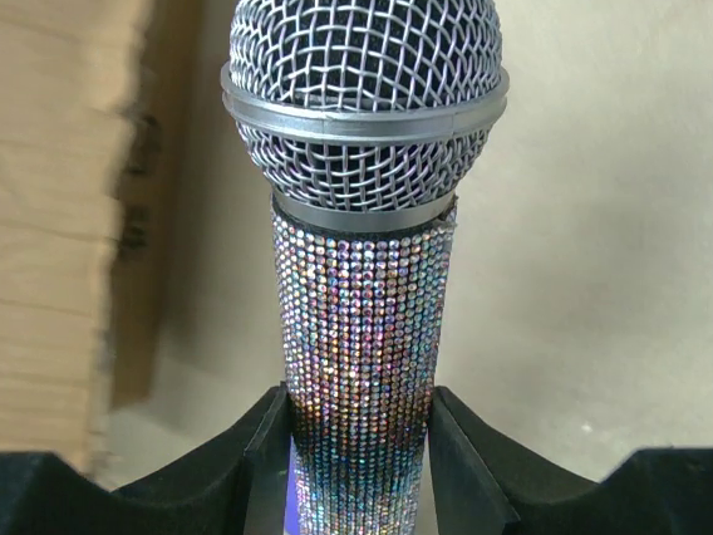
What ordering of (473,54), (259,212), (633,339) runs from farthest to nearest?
(259,212), (633,339), (473,54)

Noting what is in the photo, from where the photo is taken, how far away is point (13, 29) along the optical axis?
0.158 meters

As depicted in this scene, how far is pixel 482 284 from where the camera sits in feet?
0.709

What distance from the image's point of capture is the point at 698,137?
0.176 metres

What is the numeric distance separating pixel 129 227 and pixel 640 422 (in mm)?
234

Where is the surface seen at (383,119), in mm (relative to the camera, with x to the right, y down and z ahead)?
(4, -20, 74)

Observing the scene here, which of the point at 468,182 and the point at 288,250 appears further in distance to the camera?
the point at 468,182

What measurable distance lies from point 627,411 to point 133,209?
230 millimetres

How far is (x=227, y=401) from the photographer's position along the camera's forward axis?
288 mm

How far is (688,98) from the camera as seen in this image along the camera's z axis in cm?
17.6

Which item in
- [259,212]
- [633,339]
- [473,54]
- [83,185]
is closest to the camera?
[473,54]

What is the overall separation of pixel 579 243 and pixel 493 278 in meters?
0.035

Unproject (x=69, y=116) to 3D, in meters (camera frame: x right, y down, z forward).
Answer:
(-0.087, -0.046, 0.165)

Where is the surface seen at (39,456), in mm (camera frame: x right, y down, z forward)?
(-20, 12, 35)

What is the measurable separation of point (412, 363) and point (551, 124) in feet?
0.423

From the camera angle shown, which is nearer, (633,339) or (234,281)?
(633,339)

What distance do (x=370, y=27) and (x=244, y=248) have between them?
20.9 centimetres

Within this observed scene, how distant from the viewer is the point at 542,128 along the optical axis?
7.84 inches

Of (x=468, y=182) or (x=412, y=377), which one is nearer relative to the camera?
(x=412, y=377)

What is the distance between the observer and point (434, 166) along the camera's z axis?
0.269 feet

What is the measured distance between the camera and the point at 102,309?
17.9 centimetres

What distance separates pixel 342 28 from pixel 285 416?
79mm

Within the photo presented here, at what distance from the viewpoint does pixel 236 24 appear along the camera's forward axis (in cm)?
8.2
